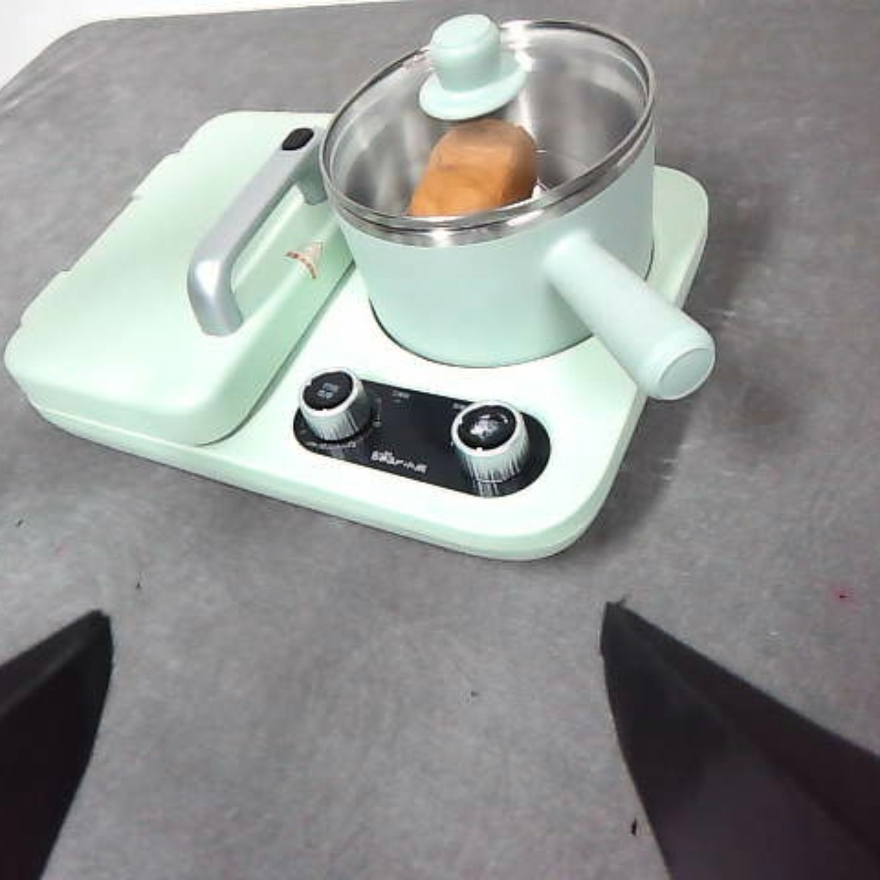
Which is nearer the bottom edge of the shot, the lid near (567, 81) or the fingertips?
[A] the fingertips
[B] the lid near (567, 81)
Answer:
[A] the fingertips
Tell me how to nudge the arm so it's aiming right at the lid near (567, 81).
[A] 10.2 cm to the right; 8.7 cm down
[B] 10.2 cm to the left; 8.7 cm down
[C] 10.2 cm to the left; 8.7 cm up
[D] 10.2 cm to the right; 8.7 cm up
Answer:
[D] 10.2 cm to the right; 8.7 cm up
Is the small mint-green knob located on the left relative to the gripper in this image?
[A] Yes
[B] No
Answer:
[B] No
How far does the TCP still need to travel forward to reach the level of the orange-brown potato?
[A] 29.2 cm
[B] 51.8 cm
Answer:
[A] 29.2 cm
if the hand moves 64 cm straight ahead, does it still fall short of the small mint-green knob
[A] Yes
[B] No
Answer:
[B] No
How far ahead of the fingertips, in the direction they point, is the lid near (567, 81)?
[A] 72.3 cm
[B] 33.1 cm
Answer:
[B] 33.1 cm
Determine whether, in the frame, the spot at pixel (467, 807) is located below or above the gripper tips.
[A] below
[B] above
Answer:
[A] below
